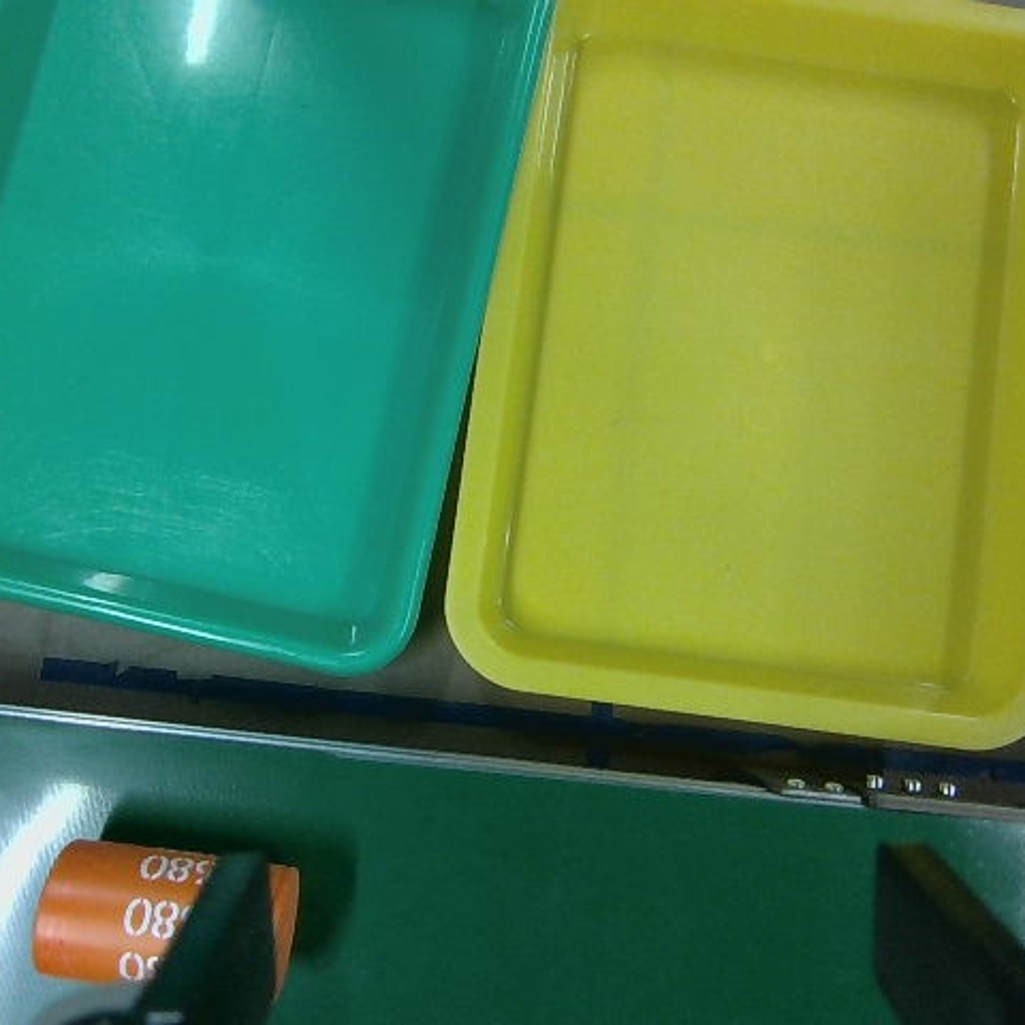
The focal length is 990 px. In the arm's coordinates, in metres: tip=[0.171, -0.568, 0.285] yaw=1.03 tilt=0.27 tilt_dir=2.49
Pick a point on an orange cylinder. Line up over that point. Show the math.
Orange cylinder: at (116, 902)
Going straight down, the gripper lands at: (505, 740)
Gap right in the image ~ -0.137 m
Gap up in the image ~ -0.045 m
Image right, in the arm's axes = (cos(yaw), sin(yaw)) = (cos(1.03), sin(1.03)) = (0.515, 0.857)
Image up, in the arm's axes = (-sin(yaw), cos(yaw)) = (-0.857, 0.515)
Move = gap right * image right + gap up * image up = -0.137 * (0.515, 0.857) + (-0.045) * (-0.857, 0.515) = (-0.032, -0.141) m
Goal = tip + move = (0.171, -0.568) + (-0.032, -0.141) = (0.139, -0.709) m
Distance to move = sqrt((-0.032)**2 + (-0.141)**2) = 0.145 m
Lined up to begin with (within 0.02 m)? 0.145 >= 0.02, so no
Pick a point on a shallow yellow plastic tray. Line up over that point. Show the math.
Shallow yellow plastic tray: at (771, 458)
Going straight down, the gripper lands at: (505, 740)
Gap right in the image ~ 0.123 m
Gap up in the image ~ 0.124 m
Image right, in the arm's axes = (cos(yaw), sin(yaw)) = (cos(1.03), sin(1.03)) = (0.515, 0.857)
Image up, in the arm's axes = (-sin(yaw), cos(yaw)) = (-0.857, 0.515)
Move = gap right * image right + gap up * image up = 0.123 * (0.515, 0.857) + 0.124 * (-0.857, 0.515) = (-0.043, 0.169) m
Goal = tip + move = (0.171, -0.568) + (-0.043, 0.169) = (0.128, -0.399) m
Distance to move = sqrt((-0.043)**2 + 0.169**2) = 0.174 m
Lined up to begin with (within 0.02 m)? 0.174 >= 0.02, so no
